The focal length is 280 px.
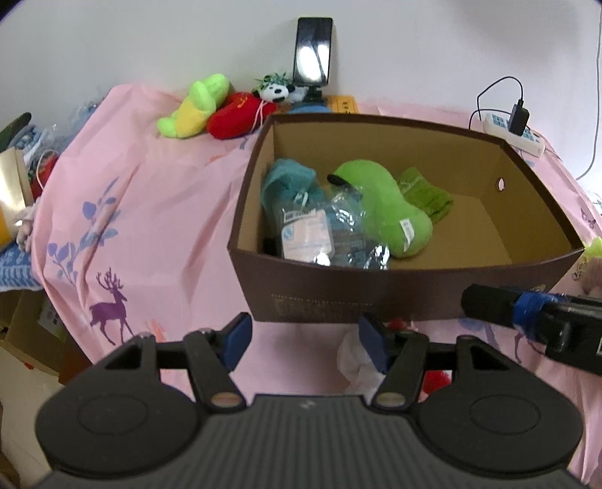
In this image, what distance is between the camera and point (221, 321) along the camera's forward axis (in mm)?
261

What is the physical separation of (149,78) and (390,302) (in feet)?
2.428

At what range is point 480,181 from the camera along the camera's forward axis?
0.353 meters

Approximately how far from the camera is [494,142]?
30.3 cm

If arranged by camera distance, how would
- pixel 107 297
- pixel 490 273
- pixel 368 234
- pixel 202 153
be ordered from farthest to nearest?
pixel 202 153 > pixel 107 297 > pixel 368 234 > pixel 490 273

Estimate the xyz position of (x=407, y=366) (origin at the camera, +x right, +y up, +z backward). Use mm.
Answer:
(29, -35, -75)

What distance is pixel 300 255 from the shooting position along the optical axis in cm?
25.1

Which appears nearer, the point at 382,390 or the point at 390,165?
the point at 382,390

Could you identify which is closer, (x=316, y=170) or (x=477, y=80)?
(x=316, y=170)

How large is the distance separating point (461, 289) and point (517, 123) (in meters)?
0.561

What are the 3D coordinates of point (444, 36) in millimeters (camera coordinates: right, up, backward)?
(299, 477, -432)

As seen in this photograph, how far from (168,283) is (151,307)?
0.158 feet

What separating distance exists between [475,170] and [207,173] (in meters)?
0.401

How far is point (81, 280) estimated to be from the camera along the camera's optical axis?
298 mm

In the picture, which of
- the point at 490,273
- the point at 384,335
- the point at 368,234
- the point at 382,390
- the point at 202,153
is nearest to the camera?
the point at 382,390

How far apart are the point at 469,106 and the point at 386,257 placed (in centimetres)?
58.8

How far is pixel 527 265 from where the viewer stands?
163mm

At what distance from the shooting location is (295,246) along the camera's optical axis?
255 millimetres

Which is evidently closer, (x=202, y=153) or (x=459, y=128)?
(x=459, y=128)

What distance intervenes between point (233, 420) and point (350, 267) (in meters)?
0.123

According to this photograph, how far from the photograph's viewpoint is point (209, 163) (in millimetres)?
443

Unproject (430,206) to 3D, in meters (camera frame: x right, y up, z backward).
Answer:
(0.149, 0.054, -0.322)

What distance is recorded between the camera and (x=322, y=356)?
238 mm
